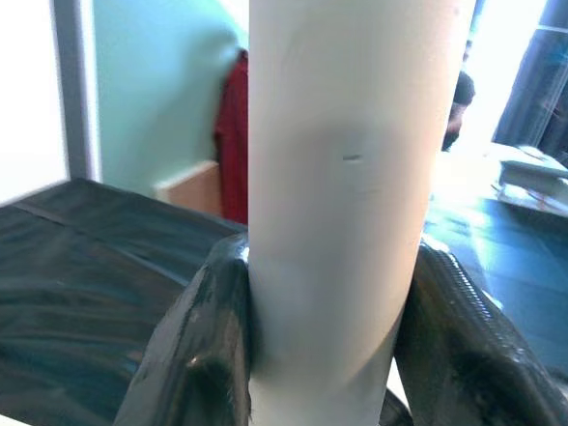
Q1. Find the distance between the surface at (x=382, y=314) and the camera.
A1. 6.9 cm

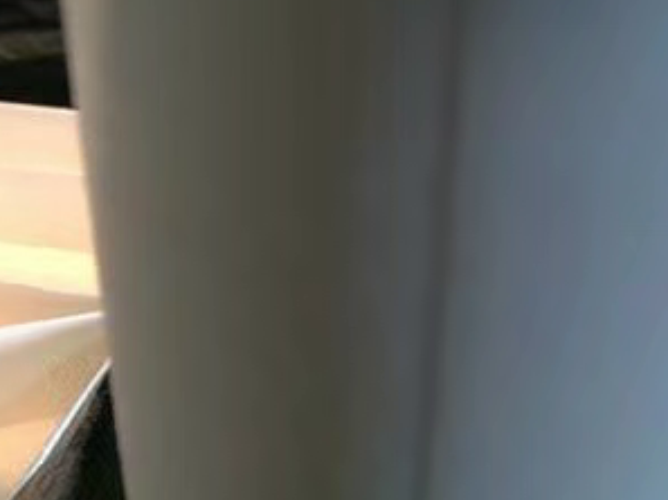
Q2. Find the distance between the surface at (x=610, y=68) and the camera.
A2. 4.2 cm

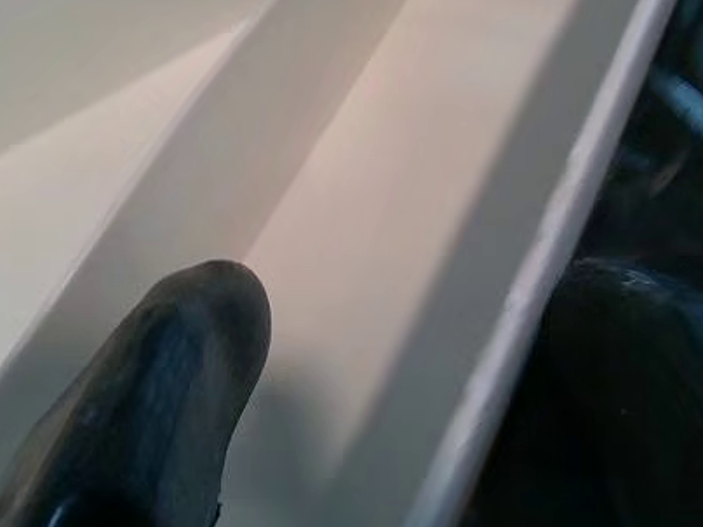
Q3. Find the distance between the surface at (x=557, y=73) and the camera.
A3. 13.7 cm

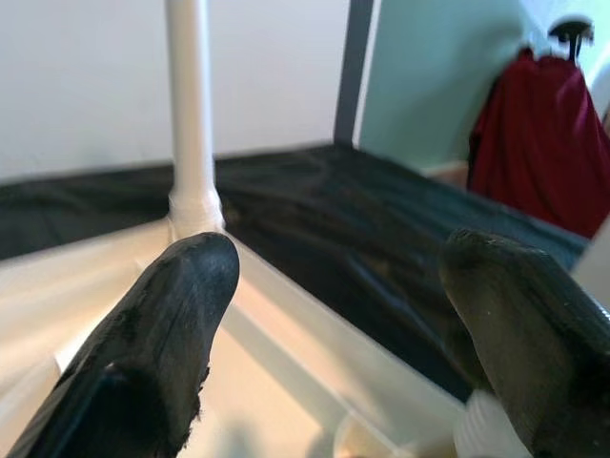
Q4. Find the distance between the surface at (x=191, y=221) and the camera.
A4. 35.7 cm

